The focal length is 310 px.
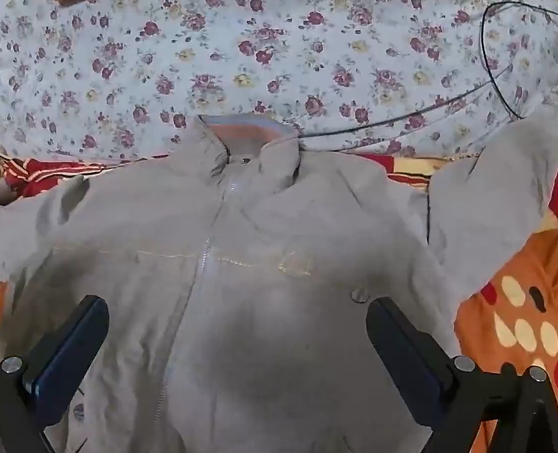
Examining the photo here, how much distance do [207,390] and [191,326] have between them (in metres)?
0.056

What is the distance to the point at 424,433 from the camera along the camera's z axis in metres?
0.166

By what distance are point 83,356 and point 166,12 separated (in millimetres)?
484

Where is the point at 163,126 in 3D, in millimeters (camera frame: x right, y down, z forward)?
(-168, -147, 416)

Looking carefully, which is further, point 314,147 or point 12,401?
point 314,147

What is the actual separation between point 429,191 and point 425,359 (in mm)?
293

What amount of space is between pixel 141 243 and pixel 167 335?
115mm

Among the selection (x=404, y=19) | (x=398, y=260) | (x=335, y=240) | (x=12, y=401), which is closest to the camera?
(x=12, y=401)

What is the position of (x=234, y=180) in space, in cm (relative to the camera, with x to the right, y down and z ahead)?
(-5.2, -5.5, 36.6)

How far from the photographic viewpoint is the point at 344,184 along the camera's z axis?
0.348 metres

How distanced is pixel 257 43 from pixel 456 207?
335 millimetres

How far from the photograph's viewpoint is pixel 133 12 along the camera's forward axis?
36.4cm

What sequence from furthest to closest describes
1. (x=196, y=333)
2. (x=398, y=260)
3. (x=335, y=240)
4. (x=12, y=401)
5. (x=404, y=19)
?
(x=404, y=19), (x=335, y=240), (x=398, y=260), (x=196, y=333), (x=12, y=401)

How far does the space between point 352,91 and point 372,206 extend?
18.1 cm

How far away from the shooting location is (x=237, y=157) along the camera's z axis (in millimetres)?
400

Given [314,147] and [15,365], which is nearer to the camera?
[15,365]

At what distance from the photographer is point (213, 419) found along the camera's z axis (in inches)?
7.03

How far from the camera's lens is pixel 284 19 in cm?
38.4

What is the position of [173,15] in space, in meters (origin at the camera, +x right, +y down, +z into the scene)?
(-0.152, -0.321, 0.374)

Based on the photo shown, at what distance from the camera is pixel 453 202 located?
0.297 metres

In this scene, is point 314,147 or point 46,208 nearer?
point 46,208

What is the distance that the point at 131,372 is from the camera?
18.8 centimetres

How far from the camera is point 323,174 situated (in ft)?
1.159
